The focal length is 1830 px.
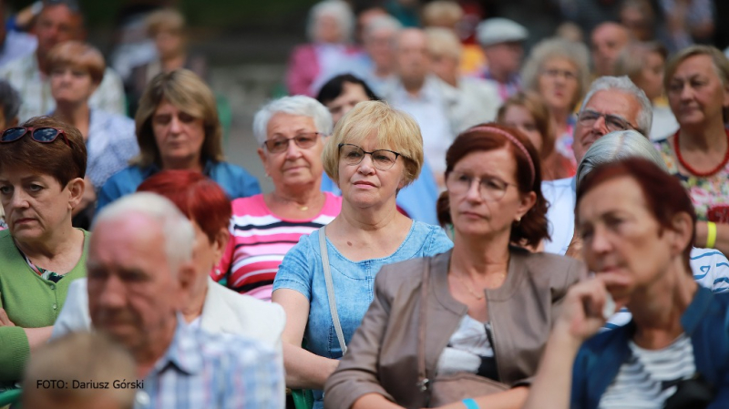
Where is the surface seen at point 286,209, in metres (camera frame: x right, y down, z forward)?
(-0.41, 0.02, 9.71)

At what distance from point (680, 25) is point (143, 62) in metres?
7.52

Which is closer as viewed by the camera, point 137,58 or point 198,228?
point 198,228

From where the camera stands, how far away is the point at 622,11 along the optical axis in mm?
21812

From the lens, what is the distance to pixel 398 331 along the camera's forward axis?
6418 mm

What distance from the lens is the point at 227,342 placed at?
5680 millimetres

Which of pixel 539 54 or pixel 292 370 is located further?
pixel 539 54

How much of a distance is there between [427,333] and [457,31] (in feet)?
56.9

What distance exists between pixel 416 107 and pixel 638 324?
11.2 metres

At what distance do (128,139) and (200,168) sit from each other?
1.80 metres

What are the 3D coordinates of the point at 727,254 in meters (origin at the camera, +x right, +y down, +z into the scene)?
(1.73, 0.24, 8.69)

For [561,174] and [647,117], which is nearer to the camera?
[647,117]

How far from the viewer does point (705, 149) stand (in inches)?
432

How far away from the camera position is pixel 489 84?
62.7 ft

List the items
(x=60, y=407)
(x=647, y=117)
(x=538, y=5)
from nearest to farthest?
1. (x=60, y=407)
2. (x=647, y=117)
3. (x=538, y=5)

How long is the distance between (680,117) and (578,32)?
12.6m

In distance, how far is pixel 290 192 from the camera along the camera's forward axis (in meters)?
9.80

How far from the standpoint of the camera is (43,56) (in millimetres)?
15570

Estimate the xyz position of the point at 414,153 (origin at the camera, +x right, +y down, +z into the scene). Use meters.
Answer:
(0.23, -0.24, 8.53)

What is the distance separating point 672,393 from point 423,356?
1.01 meters

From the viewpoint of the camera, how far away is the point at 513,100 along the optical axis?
41.6 ft

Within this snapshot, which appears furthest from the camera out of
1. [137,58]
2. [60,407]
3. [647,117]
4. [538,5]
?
[538,5]

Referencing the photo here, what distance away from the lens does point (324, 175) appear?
11859 mm
